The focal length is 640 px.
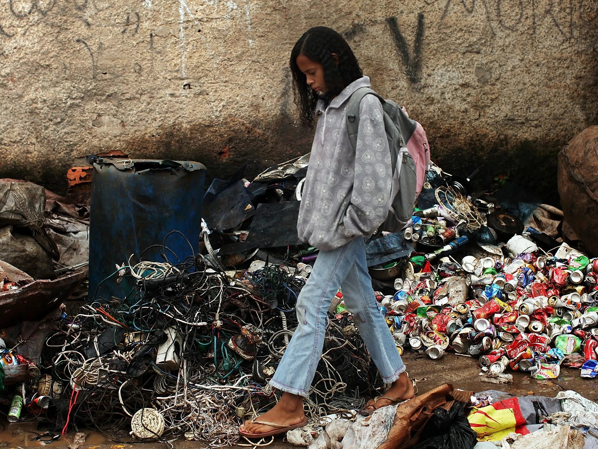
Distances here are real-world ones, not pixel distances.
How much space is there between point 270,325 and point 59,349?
3.73 ft

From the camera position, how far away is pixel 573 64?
6.11m

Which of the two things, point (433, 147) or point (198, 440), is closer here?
point (198, 440)

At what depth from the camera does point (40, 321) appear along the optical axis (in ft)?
11.6

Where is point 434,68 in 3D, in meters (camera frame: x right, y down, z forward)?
(1.27, -1.47, 6.03)

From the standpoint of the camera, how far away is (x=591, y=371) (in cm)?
351

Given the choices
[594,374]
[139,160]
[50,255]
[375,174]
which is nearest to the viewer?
[375,174]

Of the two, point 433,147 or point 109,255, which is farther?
point 433,147

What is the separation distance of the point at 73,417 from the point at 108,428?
0.56 feet

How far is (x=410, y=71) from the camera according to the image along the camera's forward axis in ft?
19.7

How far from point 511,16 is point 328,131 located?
4.05m

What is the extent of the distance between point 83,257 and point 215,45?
2.24m

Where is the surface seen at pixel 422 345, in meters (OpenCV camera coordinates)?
(0.76, 0.74, 3.94)

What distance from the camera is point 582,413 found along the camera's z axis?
2.75 m

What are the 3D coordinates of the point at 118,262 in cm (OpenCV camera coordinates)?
(-116, 24, 409)

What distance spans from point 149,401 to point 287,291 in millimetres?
977

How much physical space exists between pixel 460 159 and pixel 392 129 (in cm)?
367

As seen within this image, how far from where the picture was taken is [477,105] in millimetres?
6106

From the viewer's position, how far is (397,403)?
302 cm

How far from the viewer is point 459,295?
14.4ft

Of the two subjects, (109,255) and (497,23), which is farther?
(497,23)

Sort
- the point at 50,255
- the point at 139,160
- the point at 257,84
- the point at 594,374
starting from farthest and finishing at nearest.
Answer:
the point at 257,84, the point at 50,255, the point at 139,160, the point at 594,374

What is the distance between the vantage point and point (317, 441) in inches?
105
